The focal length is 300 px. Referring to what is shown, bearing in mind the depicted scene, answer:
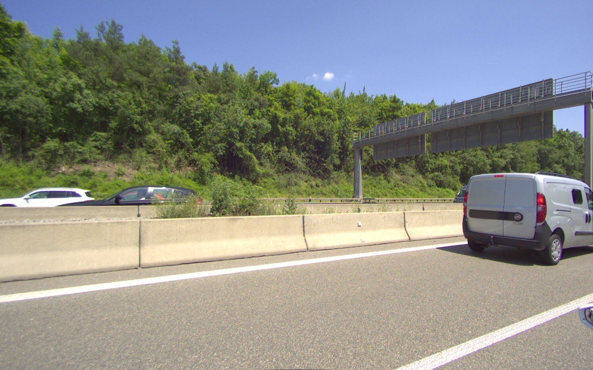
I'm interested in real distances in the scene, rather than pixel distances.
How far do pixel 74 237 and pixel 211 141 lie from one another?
112ft

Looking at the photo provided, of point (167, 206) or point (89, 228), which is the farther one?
point (167, 206)

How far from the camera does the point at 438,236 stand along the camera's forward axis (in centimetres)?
940

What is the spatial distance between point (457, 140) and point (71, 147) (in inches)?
1367

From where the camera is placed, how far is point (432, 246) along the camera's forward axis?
7859 mm

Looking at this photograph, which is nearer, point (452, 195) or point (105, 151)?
point (452, 195)

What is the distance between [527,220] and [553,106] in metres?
19.8

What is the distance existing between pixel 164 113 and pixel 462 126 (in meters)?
31.7

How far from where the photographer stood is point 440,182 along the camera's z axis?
52498 millimetres

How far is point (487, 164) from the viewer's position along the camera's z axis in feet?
200

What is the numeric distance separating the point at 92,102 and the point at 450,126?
112 ft

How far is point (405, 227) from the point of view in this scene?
911cm

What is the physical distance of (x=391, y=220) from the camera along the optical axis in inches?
348

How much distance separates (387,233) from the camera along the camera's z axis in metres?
8.61

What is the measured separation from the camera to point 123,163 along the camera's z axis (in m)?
31.8

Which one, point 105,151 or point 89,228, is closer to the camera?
point 89,228

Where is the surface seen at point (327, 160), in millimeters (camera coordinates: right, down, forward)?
(4005, -3559, 42000)

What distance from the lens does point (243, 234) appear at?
6.57 meters

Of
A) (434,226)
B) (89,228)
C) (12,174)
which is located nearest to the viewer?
(89,228)

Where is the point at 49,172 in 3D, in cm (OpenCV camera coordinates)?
(-2279, -131, 2783)

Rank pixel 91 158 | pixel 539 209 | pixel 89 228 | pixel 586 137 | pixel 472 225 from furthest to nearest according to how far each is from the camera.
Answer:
pixel 91 158
pixel 586 137
pixel 472 225
pixel 539 209
pixel 89 228

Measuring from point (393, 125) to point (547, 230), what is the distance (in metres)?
28.0

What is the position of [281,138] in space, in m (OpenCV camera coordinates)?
(-2.27, -6.07, 39.21)
